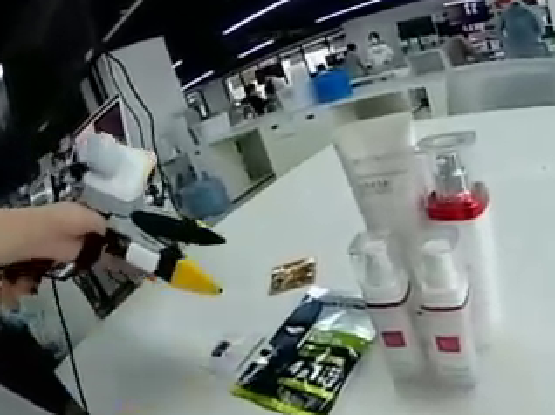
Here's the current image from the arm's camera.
So how far away from us is the surface at <323, 365> in this picture? From the lens, the surface at <323, 365> is about 29 cm away.
Compared with the surface at <459, 380>, is the surface at <81, 379> closer to the camera? no
Depth of the surface at <531, 147> from the viewer? The depth of the surface at <531, 147> is 58 cm.
